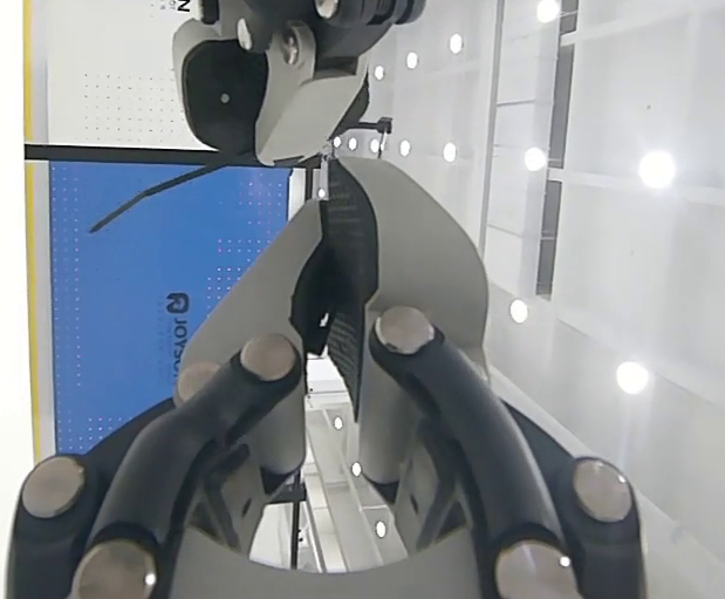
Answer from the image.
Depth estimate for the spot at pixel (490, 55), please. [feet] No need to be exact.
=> 17 feet, roughly.
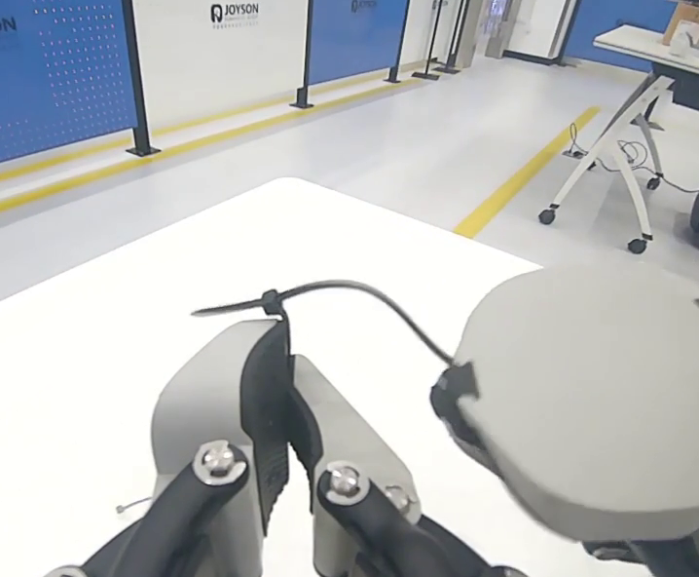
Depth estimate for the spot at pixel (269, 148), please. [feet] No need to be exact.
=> 10 feet, roughly.
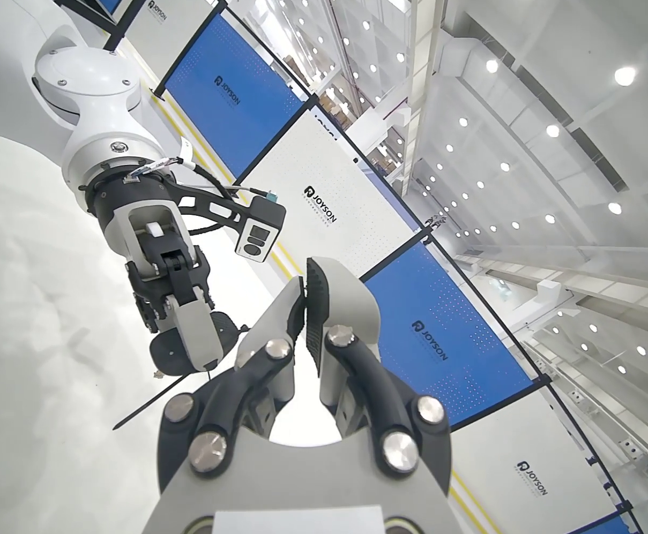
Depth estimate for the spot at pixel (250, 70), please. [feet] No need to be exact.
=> 6 feet, roughly.
